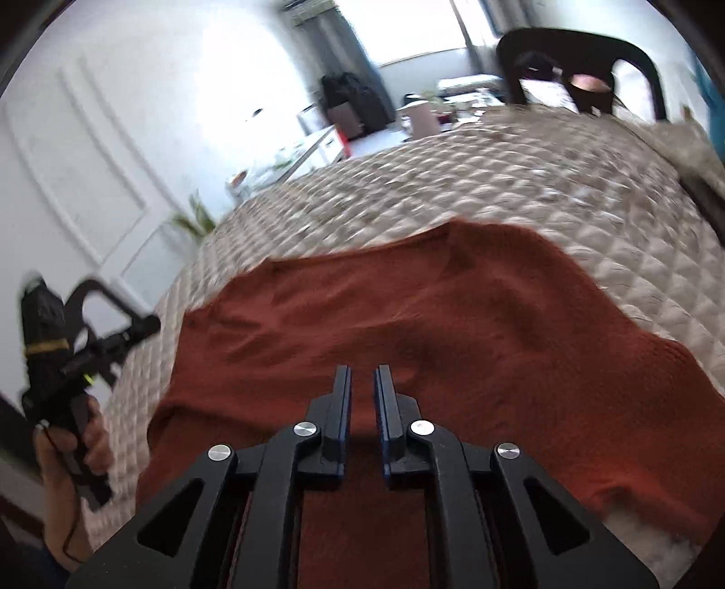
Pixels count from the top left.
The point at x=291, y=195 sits 45.4 cm from the camera.
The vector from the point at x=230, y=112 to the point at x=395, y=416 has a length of 259.2 cm.
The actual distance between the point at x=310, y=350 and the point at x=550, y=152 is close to 34.6 cm.
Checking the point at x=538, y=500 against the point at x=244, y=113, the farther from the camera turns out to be the point at x=244, y=113.
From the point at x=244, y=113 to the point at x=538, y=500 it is 274.9 cm.
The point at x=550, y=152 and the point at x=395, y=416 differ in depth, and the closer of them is the point at x=395, y=416.
